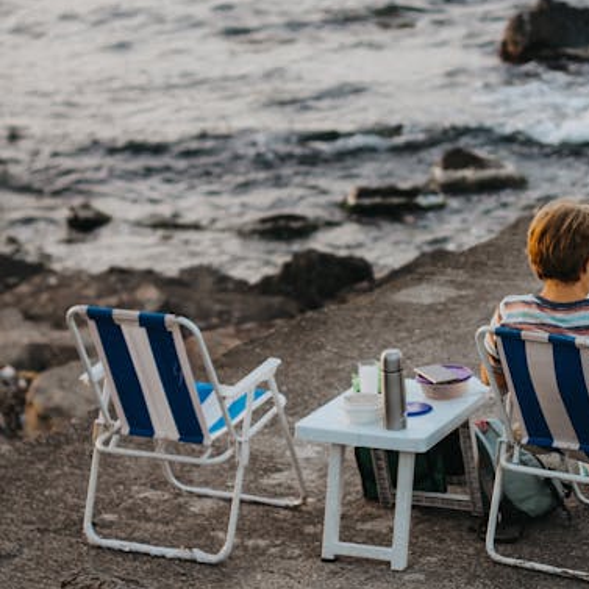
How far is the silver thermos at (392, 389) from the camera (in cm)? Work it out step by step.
Opposite edges: (391, 348), (396, 431)
Real span across the line of sight ≈ 29.0 cm
Span in pixels = sqrt((396 - 391)^2 + (431 - 348)^2) = 83 px
Focal length ≈ 1540 px
Depth = focal length * real span / span in pixels = 1540 * 29.0 / 83 = 538.1 cm
